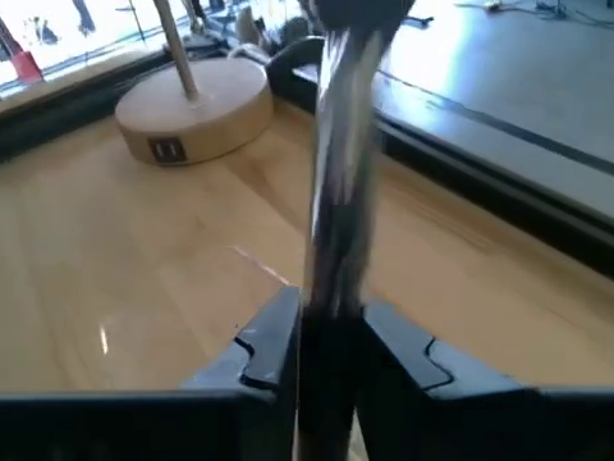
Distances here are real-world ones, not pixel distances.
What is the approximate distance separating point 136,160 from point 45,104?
0.166m

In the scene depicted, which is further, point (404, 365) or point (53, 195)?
point (53, 195)

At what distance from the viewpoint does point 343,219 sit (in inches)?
3.48

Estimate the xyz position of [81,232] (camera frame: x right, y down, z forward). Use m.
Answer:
(-0.164, 0.001, 0.293)

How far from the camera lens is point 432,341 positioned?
76 millimetres

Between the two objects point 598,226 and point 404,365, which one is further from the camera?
point 598,226

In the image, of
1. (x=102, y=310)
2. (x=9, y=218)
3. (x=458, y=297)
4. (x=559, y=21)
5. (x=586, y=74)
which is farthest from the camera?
(x=559, y=21)

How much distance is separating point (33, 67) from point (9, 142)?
121.98 inches

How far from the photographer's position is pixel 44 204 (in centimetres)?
32.4

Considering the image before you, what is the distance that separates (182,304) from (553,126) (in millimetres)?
1977

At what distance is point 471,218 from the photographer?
258mm

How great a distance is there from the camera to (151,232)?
0.284 meters

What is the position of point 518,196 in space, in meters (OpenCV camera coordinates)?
(0.121, -0.020, 0.245)

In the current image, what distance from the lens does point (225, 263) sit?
256 mm

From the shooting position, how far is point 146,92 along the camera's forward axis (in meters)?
0.376

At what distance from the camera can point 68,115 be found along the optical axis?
1.344 feet

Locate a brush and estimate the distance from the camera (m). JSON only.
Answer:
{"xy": [337, 192], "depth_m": 0.089}

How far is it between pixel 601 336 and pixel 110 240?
28.9 cm
